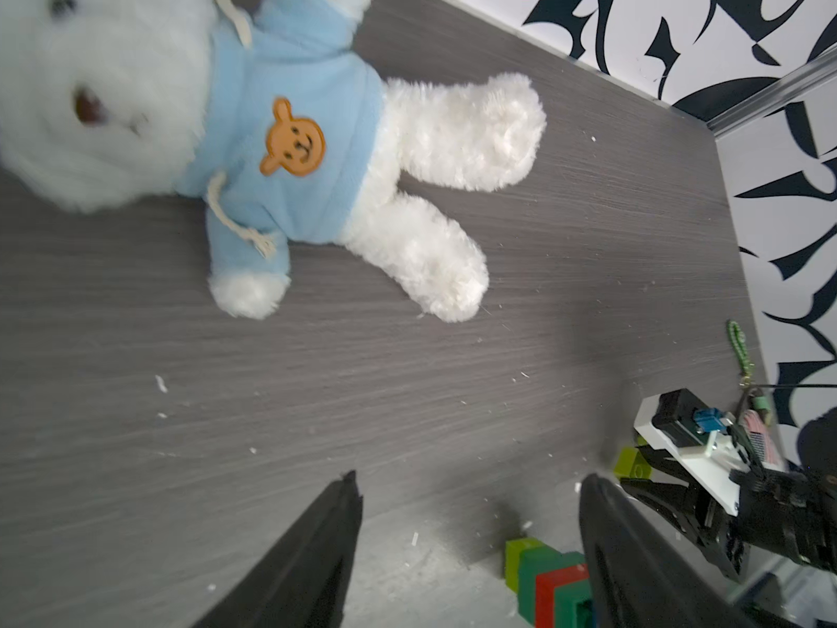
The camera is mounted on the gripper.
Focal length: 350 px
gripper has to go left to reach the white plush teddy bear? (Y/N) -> Y
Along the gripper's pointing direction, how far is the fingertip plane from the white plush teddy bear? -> 115 mm
